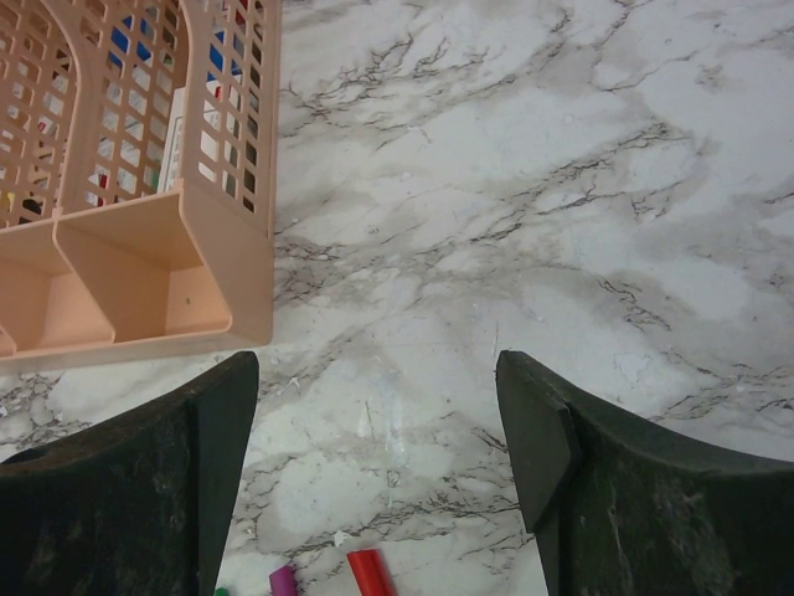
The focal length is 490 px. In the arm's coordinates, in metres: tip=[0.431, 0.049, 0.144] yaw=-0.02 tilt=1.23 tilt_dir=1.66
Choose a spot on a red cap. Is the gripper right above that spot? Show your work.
Red cap: pixel (376, 571)
Going straight down, the gripper lands at: (454, 407)
Offset right in the image ≈ -0.043 m
Offset up in the image ≈ -0.080 m
Image right, in the arm's axes = (cos(yaw), sin(yaw)) = (cos(-0.02), sin(-0.02)) = (1.000, -0.020)
Image up, in the arm's axes = (-sin(yaw), cos(yaw)) = (0.020, 1.000)
Move = offset right × image right + offset up × image up = -0.043 × (1.000, -0.020) + (-0.080) × (0.020, 1.000) = (-0.045, -0.079) m
Target = tip + move = (0.431, 0.049) + (-0.045, -0.079) = (0.386, -0.030) m
Distance to move = √((-0.045)² + (-0.079)²) = 0.091 m
Lined up (within 0.02 m)? 0.091 ≥ 0.02, so no
